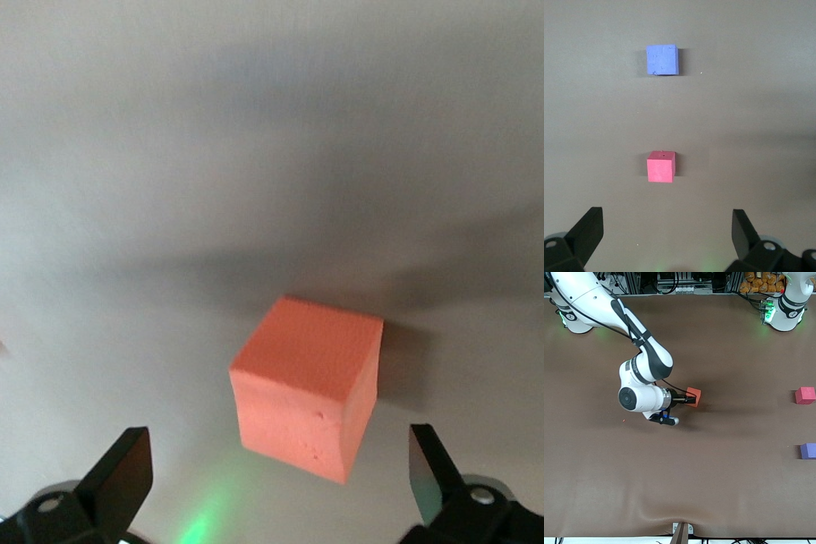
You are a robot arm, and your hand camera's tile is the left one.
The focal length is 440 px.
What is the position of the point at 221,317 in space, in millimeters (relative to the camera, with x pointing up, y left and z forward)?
(-29, 31, 283)

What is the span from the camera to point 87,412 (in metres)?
0.451

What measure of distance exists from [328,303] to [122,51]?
6.45 inches

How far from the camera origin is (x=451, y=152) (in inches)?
6.93

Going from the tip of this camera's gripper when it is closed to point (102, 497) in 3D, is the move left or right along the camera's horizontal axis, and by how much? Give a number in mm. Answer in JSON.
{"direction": "left", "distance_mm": 48}

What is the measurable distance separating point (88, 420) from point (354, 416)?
34.9 cm

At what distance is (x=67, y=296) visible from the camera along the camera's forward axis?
0.353 meters

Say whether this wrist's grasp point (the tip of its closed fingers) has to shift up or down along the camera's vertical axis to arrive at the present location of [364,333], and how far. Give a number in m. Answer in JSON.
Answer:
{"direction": "up", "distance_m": 0.030}

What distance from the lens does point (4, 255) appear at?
0.362m

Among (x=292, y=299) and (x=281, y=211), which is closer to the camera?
(x=281, y=211)

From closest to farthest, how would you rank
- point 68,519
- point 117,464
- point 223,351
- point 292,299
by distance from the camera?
1. point 68,519
2. point 117,464
3. point 292,299
4. point 223,351

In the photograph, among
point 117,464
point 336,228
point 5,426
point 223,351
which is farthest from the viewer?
point 5,426

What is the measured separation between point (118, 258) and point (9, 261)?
12.3 centimetres

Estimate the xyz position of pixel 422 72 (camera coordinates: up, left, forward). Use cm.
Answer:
(7.8, -5.9, 16.8)

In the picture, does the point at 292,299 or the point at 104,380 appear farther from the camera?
the point at 104,380

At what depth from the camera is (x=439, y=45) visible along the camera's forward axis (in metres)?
0.160

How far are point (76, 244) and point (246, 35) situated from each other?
19.3cm

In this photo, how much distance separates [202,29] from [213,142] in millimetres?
49

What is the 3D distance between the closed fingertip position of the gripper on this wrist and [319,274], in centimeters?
9.4

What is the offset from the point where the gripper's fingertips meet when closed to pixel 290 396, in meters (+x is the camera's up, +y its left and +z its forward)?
(0.005, -0.005, 0.031)

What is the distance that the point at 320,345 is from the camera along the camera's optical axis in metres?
0.213

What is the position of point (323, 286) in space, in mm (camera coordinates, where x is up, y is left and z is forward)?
(-8, -28, 236)

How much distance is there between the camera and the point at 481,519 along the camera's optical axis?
0.092 meters

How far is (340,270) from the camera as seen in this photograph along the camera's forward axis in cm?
22.7

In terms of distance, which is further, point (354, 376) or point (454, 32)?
point (354, 376)

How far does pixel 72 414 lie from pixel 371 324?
0.379 metres

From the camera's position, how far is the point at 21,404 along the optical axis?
0.511 m
